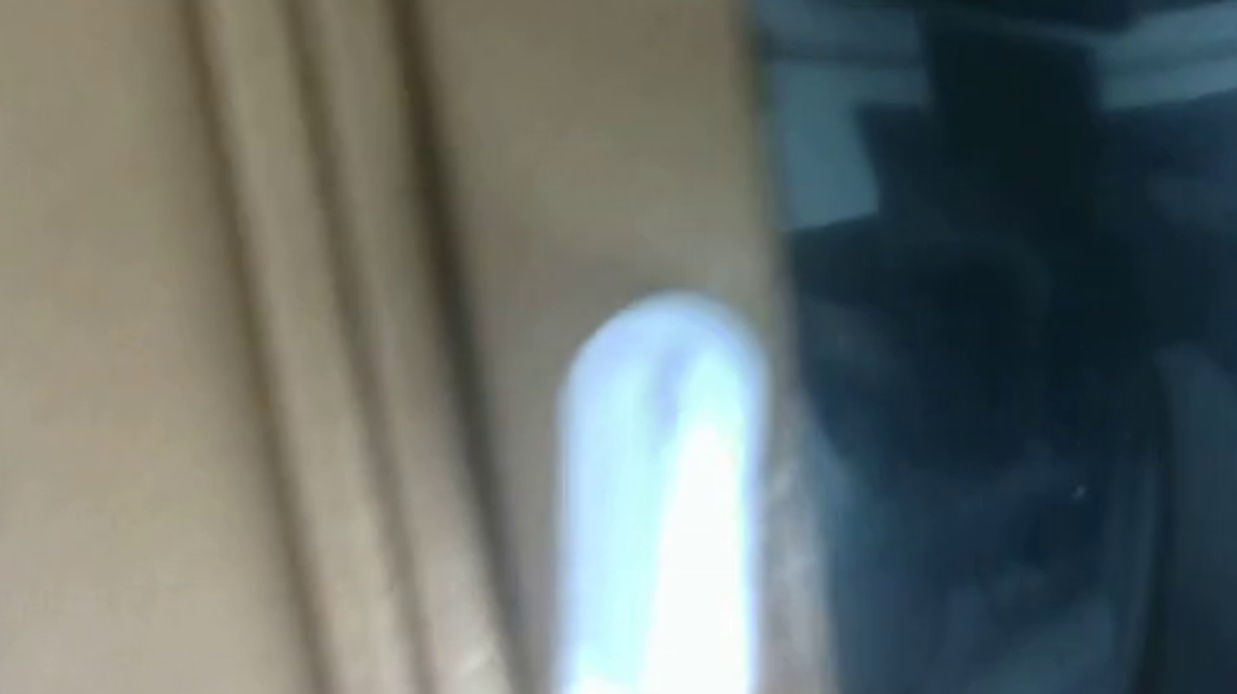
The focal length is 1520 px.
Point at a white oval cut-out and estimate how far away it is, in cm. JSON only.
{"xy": [665, 384], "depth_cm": 13.8}
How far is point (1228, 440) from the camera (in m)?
0.096
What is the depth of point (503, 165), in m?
0.134
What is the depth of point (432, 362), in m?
0.133
